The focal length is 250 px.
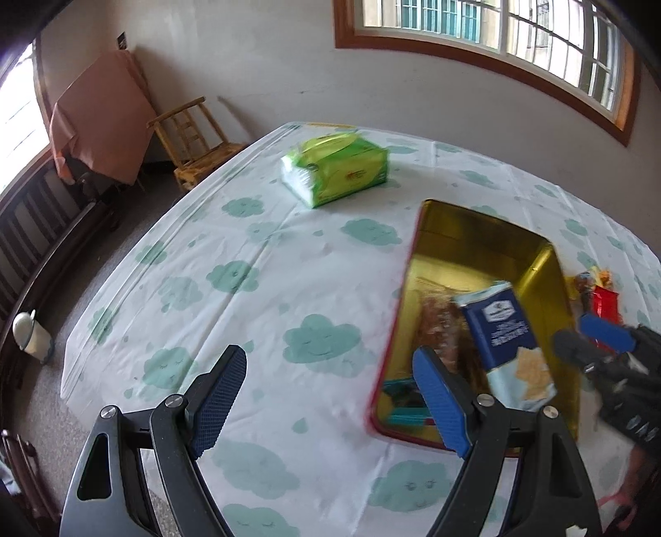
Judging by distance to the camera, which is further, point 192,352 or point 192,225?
point 192,225

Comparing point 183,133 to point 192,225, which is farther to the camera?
point 183,133

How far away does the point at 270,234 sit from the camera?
0.299 meters

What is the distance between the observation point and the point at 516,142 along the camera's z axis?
0.800 m

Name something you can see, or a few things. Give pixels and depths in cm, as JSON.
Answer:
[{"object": "wooden chair", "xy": [192, 141], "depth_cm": 119.3}, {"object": "green tissue pack", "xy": [337, 167], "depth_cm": 30.8}, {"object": "blue soda cracker pack", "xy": [506, 343], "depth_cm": 16.0}]

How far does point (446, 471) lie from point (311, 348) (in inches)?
6.02

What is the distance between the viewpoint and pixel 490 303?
0.597ft

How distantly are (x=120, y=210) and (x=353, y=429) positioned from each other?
232.3 cm

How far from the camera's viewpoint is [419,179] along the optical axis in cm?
37.0

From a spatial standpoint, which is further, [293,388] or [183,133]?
[183,133]

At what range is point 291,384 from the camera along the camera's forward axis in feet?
0.626

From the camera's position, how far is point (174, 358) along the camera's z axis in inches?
7.99

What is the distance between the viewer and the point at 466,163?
0.417 m

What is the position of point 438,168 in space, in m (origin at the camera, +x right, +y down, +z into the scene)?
(0.194, -0.200, 0.395)

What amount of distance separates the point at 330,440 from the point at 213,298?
7.01 inches

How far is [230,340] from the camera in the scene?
0.706 feet

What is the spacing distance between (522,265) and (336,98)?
117.4 centimetres

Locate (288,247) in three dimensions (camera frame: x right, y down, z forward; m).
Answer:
(-0.046, -0.037, 0.283)
